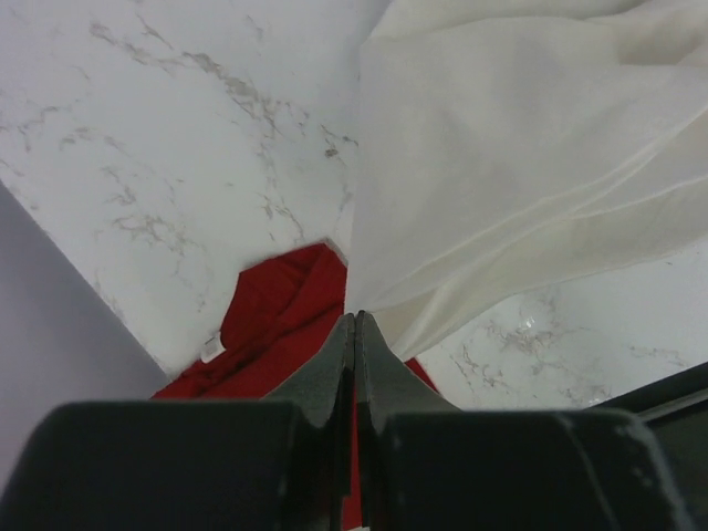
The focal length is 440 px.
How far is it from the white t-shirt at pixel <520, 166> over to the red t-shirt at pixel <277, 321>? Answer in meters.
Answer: 0.230
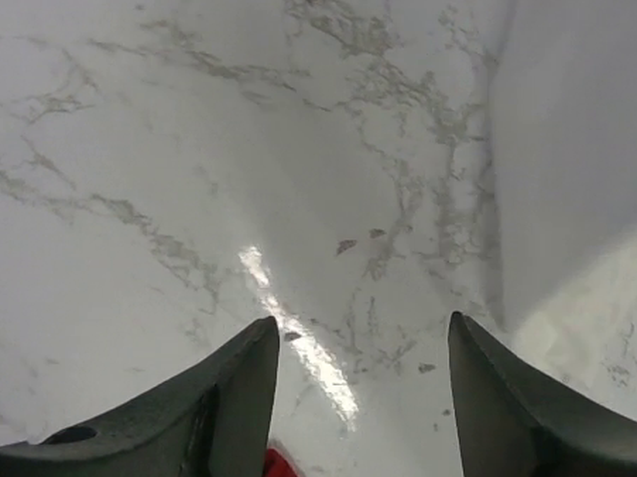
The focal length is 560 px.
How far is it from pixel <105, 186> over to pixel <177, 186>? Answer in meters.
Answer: 0.039
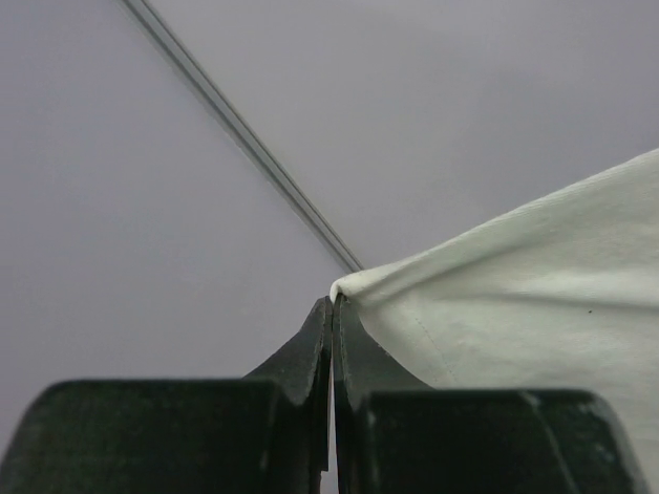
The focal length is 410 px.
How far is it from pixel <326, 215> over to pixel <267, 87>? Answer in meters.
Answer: 0.293
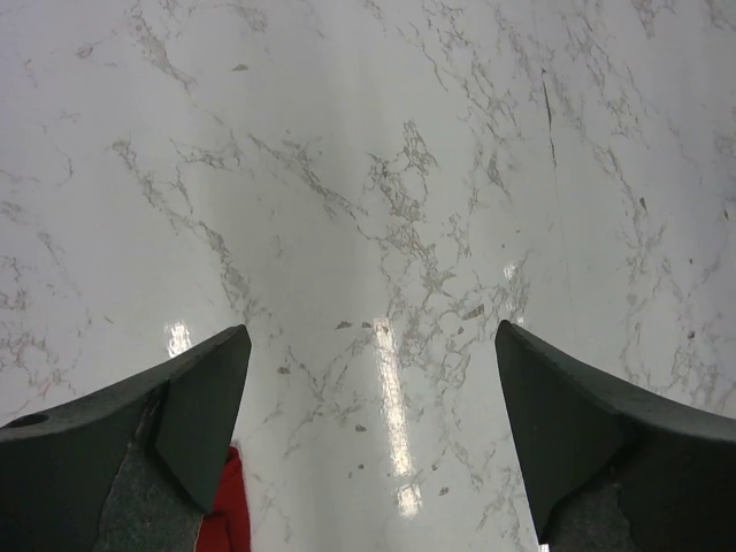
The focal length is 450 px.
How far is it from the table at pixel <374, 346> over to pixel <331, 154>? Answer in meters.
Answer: 0.170
